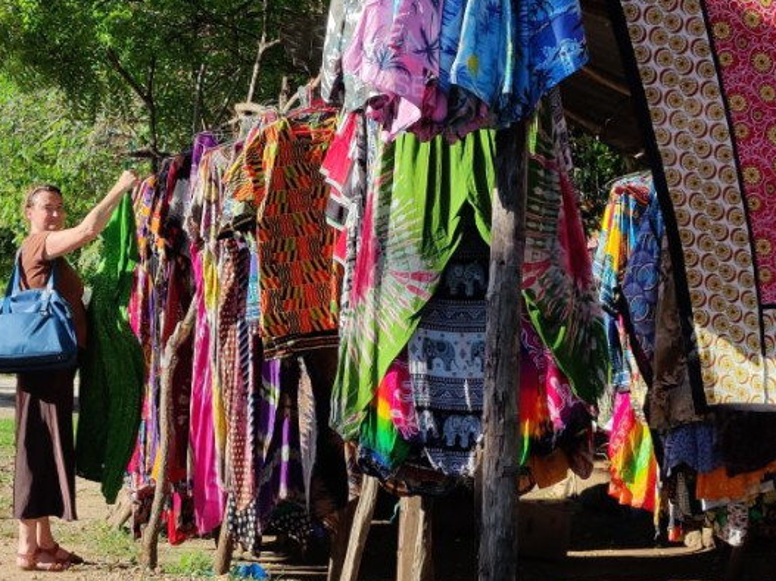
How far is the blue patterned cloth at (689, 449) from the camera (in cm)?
448.8
